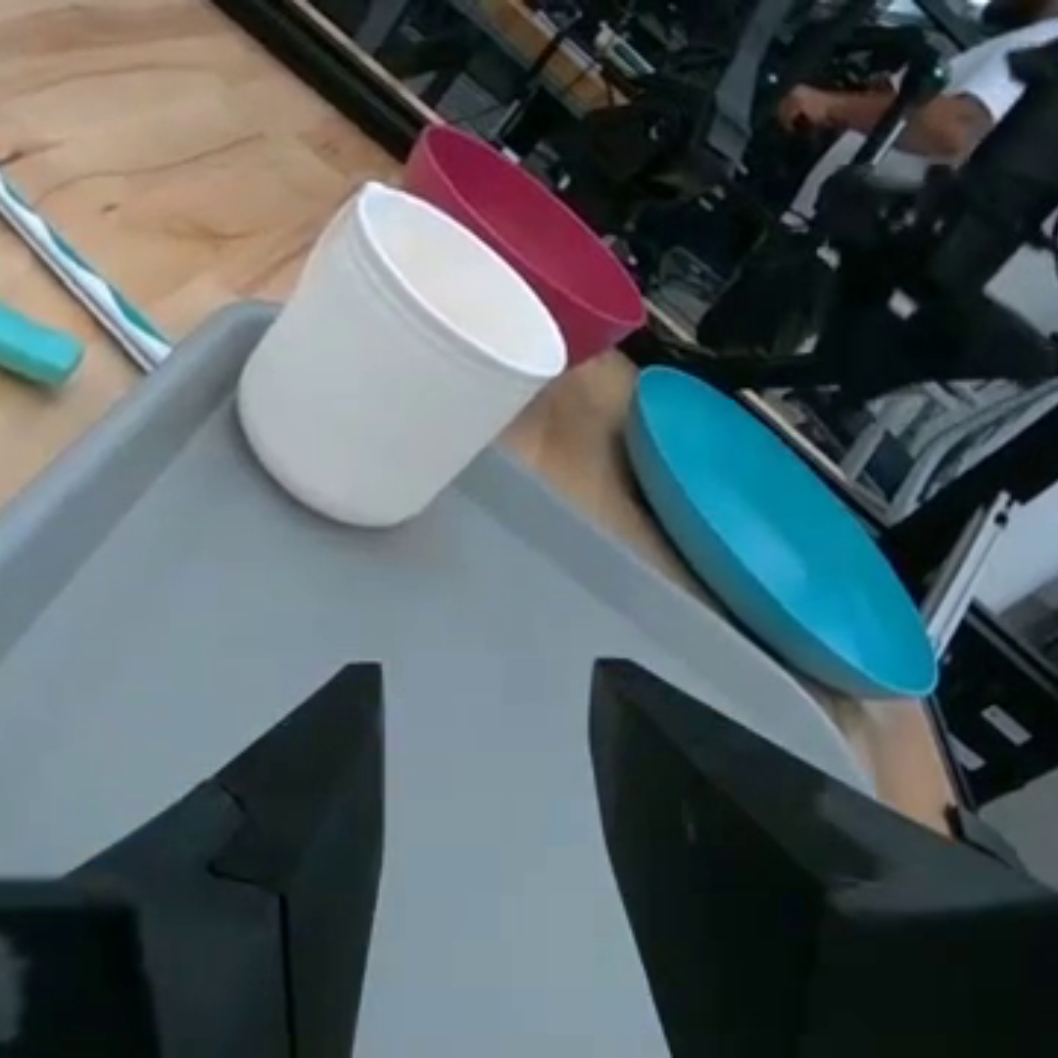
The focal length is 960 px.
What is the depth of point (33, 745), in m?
0.21
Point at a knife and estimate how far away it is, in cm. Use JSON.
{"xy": [142, 339], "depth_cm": 32.9}
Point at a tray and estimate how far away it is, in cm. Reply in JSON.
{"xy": [154, 601], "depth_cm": 26.3}
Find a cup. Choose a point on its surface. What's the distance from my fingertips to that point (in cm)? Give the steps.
Where the fingertips would meet: at (500, 705), depth: about 11.0 cm
Cup: at (409, 354), depth: about 28.2 cm
Ahead = object depth - fingertip depth = 28.2 - 11.0 = 17.2 cm
Right of the fingertips: about -1.1 cm
Down from the fingertips: about -7.4 cm
Total distance = sqrt(ahead^2 + right^2 + down^2) = sqrt(17.2^2 + (-1.1)^2 + (-7.4)^2) = 18.8 cm
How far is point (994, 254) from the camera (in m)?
0.53
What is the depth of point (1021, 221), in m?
0.52
